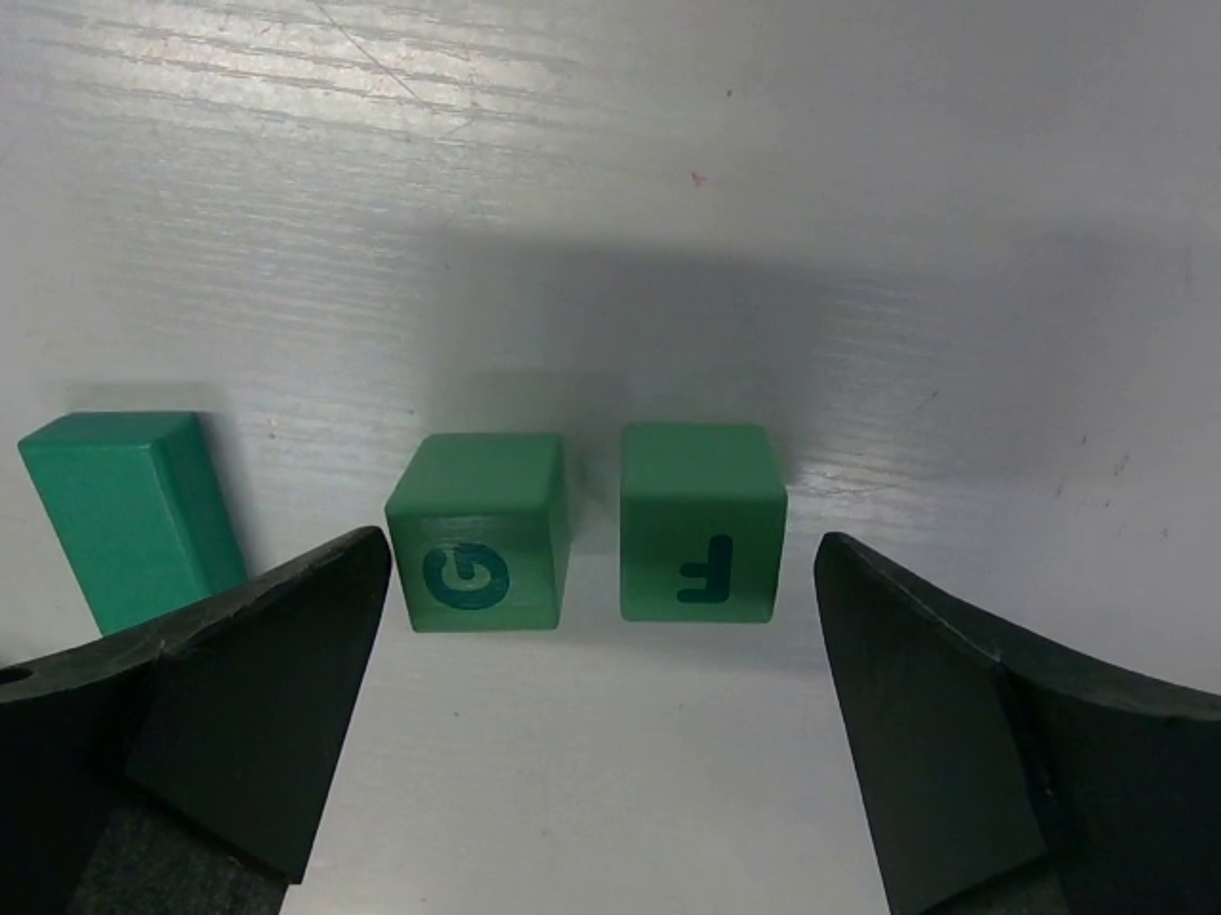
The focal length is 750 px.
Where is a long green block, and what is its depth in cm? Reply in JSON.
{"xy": [124, 481], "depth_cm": 14.9}
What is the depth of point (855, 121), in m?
0.130
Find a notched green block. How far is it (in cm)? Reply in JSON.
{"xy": [701, 496], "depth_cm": 13.3}
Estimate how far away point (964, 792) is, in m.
0.083
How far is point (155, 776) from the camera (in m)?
0.078
